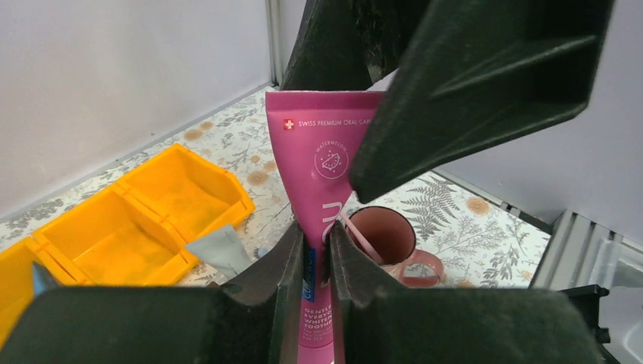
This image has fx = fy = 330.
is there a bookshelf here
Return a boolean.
false
